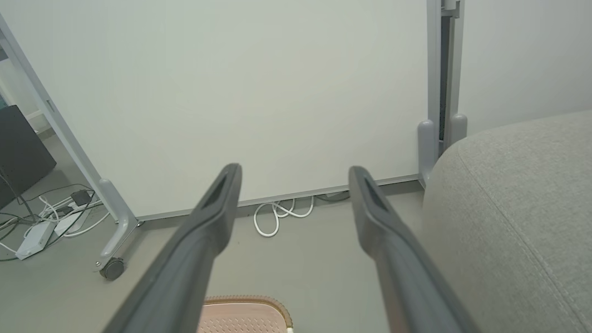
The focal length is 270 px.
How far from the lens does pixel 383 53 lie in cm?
60.0

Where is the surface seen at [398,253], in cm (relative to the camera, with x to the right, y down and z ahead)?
(2.6, 2.2, 6.9)

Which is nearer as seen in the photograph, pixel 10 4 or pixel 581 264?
pixel 581 264

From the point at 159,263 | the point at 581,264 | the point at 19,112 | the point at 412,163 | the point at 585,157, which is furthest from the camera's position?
the point at 19,112

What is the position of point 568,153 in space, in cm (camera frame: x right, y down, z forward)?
(30.6, -1.4, 29.1)

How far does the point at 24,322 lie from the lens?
29.15 inches

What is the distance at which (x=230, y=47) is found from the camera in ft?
2.008

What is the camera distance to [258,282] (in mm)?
686

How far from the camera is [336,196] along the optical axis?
882mm

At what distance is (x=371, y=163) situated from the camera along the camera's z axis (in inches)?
29.54

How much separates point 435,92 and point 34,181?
2265mm

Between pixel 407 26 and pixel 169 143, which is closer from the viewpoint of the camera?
pixel 407 26

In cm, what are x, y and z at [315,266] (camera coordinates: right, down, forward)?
(4.9, 25.1, 68.7)

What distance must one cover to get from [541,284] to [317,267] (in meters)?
0.514

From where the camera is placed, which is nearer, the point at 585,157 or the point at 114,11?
the point at 585,157

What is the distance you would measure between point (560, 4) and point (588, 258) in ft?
1.973

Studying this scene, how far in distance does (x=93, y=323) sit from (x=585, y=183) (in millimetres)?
993

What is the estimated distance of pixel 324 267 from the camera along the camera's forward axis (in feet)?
2.223

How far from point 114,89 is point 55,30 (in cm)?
17.7

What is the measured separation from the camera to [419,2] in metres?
0.543

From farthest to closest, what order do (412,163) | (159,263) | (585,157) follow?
(412,163)
(585,157)
(159,263)

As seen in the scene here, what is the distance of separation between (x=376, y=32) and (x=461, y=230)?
44.7 cm

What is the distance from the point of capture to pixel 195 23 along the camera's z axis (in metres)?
0.589
